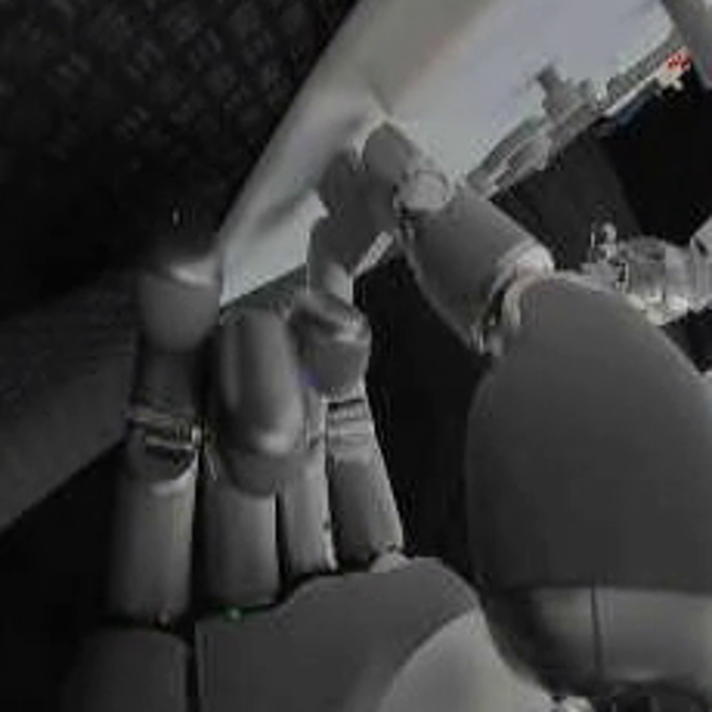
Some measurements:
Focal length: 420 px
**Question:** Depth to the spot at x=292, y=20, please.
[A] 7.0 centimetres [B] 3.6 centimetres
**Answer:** A

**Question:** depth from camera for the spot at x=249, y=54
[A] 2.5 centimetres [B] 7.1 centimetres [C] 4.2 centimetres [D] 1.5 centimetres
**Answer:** B

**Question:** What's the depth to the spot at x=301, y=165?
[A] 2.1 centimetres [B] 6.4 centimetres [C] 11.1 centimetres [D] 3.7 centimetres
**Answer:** C

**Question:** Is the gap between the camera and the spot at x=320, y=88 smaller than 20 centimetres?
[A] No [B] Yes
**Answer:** B

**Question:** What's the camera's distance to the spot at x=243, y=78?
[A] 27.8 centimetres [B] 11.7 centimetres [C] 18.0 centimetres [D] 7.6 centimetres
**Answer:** D

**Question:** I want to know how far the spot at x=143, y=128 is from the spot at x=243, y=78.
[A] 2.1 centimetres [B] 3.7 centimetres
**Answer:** A

